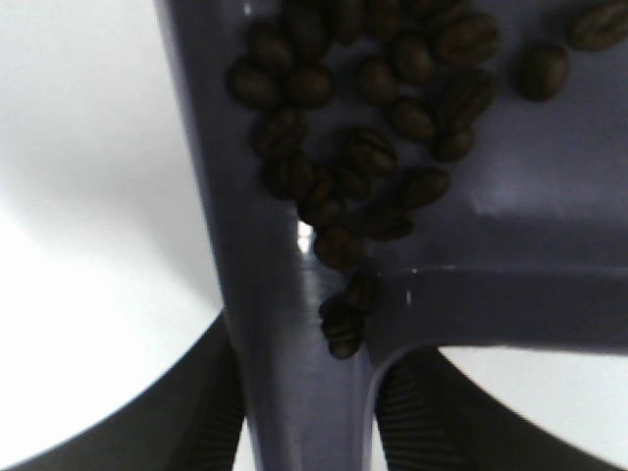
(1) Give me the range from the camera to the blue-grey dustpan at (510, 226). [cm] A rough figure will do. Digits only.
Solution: 12
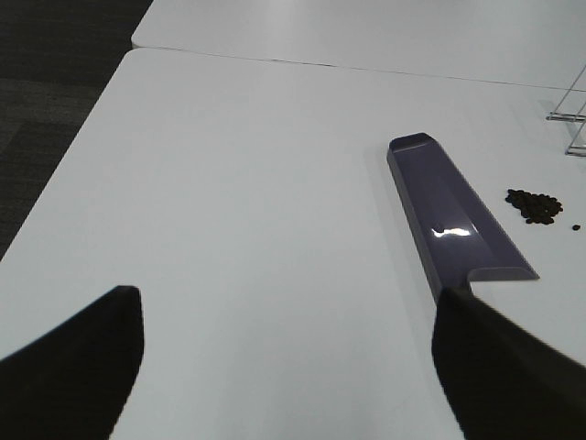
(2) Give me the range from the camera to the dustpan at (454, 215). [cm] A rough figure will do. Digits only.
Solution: 48
